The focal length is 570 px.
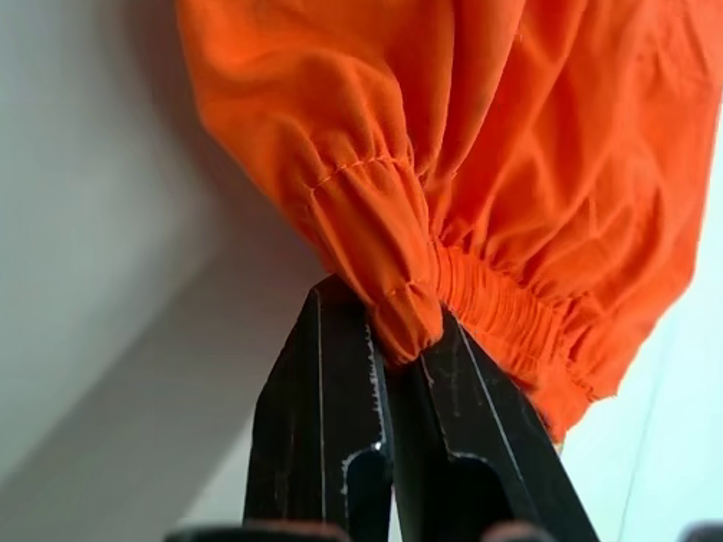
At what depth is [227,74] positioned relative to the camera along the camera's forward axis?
76 millimetres

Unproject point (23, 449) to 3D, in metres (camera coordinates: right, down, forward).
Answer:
(-0.059, 0.031, 0.095)

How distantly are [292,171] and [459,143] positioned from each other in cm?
3.3

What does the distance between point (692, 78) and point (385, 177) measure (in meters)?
0.16

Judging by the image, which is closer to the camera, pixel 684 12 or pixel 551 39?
pixel 551 39

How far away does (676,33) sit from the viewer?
17.8 centimetres

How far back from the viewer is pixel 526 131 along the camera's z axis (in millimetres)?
113

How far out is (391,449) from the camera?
0.200 feet

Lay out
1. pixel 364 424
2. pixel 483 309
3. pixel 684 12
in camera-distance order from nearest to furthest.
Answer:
pixel 364 424 → pixel 483 309 → pixel 684 12

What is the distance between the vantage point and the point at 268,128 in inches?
2.99

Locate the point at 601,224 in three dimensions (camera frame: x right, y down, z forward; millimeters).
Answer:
(57, -11, 138)

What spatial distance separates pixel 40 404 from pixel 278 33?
7.3 cm

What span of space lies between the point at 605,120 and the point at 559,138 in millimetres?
16

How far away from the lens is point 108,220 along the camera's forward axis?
0.304 feet

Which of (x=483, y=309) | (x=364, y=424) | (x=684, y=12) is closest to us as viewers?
(x=364, y=424)

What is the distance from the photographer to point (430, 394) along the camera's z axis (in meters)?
0.07

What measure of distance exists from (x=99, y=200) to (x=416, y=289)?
0.06 meters

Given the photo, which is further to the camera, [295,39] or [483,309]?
[483,309]

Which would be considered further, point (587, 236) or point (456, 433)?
point (587, 236)

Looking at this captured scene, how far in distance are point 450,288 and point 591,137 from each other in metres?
0.05

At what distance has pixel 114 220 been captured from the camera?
0.306ft

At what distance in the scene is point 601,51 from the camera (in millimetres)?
131

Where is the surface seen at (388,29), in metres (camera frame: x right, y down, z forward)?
(0.004, -0.037, 0.086)
